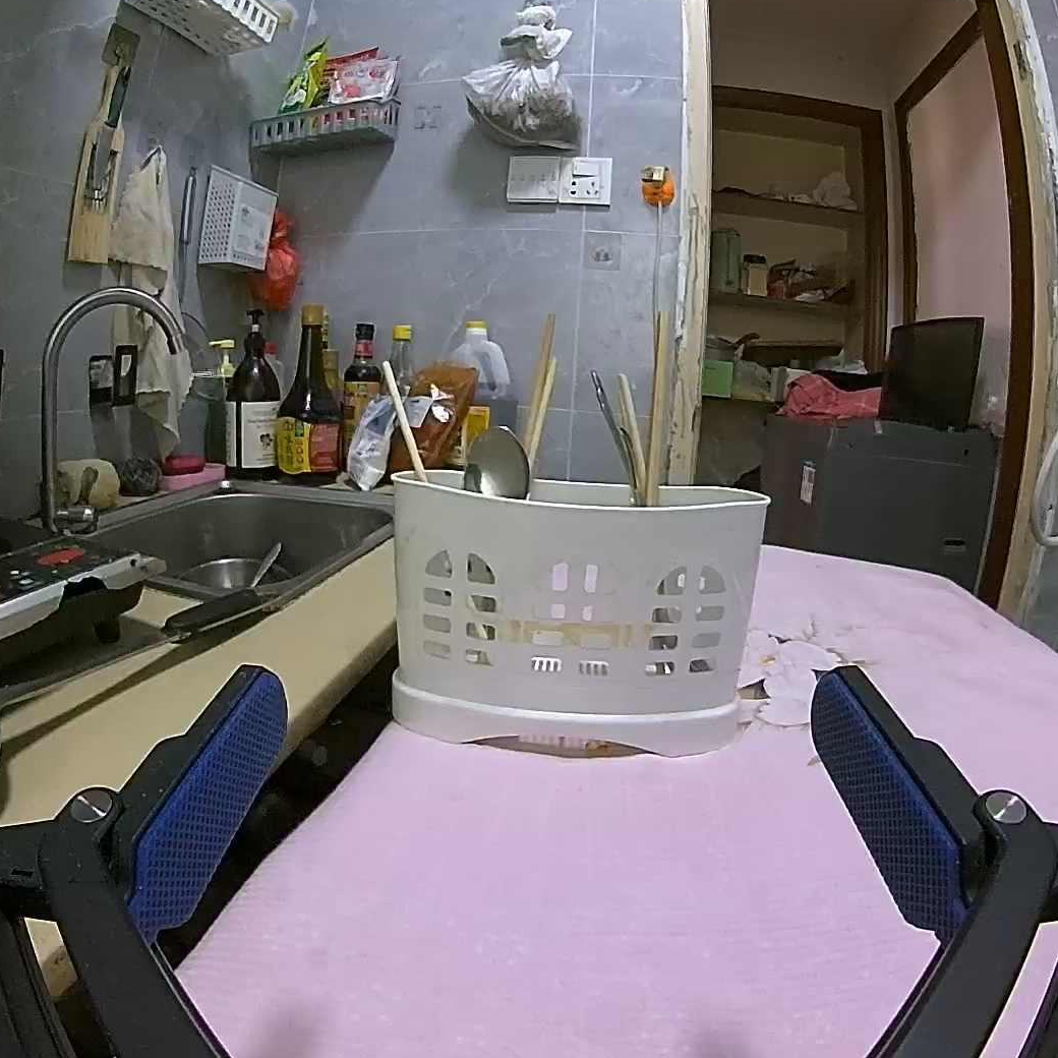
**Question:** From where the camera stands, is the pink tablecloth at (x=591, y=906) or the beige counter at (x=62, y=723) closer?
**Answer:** the pink tablecloth

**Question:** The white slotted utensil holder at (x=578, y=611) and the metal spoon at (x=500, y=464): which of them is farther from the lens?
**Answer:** the metal spoon

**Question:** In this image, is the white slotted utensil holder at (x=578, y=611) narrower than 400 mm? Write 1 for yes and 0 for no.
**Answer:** 1

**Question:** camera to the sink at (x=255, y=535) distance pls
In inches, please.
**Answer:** 32.4 in

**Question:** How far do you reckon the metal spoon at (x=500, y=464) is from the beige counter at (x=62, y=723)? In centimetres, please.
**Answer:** 27.7 cm

